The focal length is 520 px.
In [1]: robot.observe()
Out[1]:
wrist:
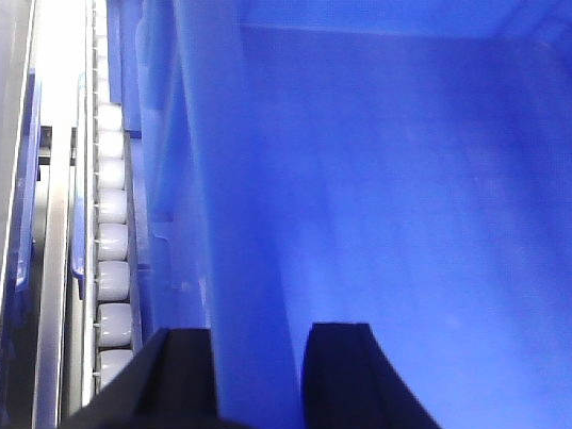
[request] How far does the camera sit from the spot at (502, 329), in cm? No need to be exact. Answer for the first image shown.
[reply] 30 cm
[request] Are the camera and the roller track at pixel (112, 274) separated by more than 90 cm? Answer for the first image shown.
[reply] no
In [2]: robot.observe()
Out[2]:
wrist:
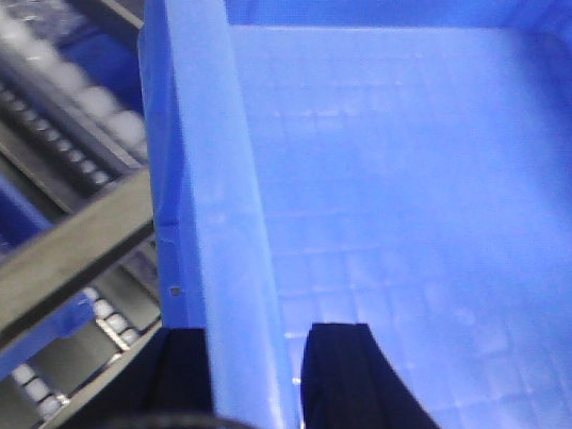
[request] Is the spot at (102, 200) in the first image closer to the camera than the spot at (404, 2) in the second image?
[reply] no
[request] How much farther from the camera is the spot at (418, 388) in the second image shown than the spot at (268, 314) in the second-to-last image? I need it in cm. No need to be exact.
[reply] 16 cm
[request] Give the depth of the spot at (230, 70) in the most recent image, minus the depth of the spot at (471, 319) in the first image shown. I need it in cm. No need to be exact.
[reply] -15 cm
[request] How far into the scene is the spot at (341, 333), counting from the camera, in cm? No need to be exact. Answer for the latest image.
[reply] 10 cm
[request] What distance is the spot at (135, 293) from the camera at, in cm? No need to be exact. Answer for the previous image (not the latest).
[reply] 39 cm
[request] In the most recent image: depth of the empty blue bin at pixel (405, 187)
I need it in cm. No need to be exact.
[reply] 31 cm
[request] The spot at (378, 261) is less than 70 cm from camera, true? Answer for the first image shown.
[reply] yes
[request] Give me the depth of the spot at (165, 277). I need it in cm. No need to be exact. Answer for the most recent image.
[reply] 25 cm
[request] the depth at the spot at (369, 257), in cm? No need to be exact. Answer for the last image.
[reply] 29 cm
